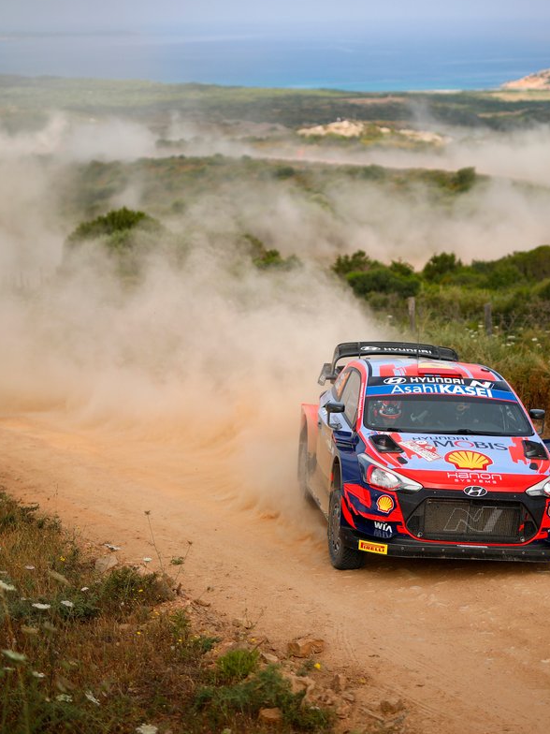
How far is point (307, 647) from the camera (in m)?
6.977
